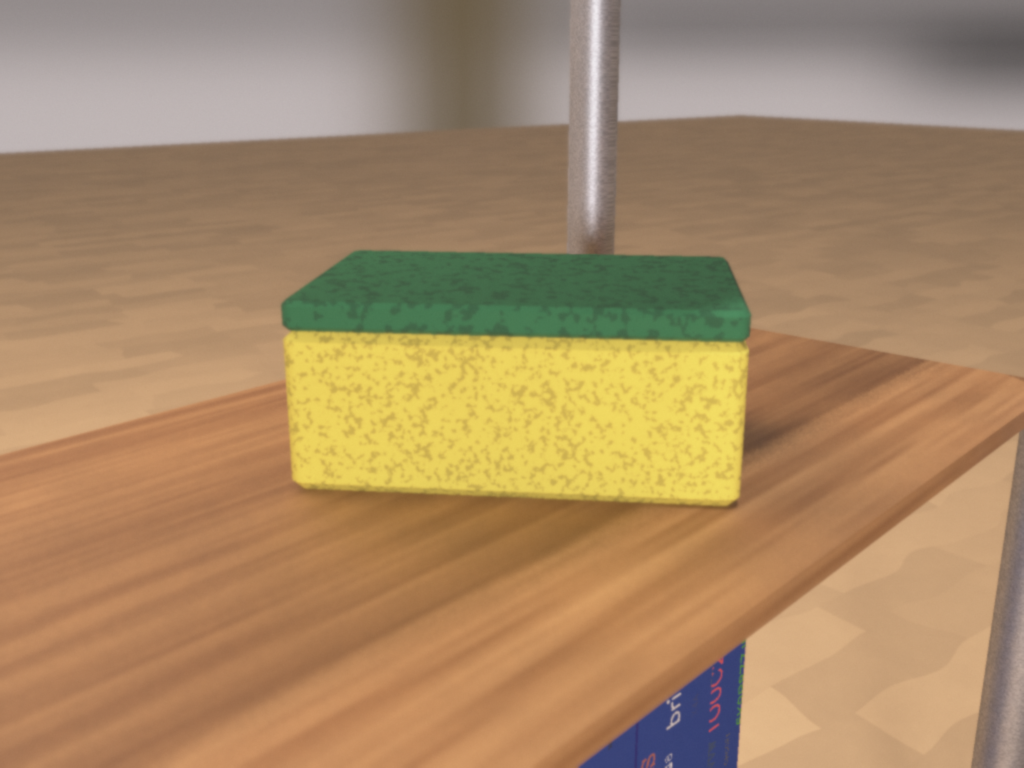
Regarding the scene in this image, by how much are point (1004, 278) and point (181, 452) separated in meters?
1.654

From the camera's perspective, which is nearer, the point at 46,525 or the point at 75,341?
the point at 46,525

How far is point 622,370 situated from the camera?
0.203m

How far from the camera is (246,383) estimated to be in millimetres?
1136

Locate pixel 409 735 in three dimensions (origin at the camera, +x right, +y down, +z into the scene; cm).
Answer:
(-1.3, 4.6, 14.0)

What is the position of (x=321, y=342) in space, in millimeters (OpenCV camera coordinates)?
(-37, -8, 208)

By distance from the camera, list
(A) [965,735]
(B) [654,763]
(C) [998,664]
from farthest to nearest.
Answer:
1. (A) [965,735]
2. (C) [998,664]
3. (B) [654,763]

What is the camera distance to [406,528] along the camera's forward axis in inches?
7.90

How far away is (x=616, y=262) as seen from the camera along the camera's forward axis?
9.62 inches

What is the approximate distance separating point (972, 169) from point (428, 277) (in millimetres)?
3351

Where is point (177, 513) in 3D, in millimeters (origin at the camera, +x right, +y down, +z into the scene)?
(-64, 25, 207)

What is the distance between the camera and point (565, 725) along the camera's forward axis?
142 mm

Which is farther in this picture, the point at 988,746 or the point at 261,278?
the point at 261,278

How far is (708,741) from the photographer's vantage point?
0.896 feet

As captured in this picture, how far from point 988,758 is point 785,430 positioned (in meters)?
0.140

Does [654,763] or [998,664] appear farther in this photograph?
[998,664]

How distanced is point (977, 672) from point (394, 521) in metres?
0.508

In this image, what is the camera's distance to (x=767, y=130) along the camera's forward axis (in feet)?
15.937

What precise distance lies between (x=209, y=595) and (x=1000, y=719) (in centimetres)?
24.1

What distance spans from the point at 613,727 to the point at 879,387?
16.8cm

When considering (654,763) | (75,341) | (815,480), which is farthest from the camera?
(75,341)

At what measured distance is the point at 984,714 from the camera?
1.036 ft

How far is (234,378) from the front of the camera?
1.153 meters
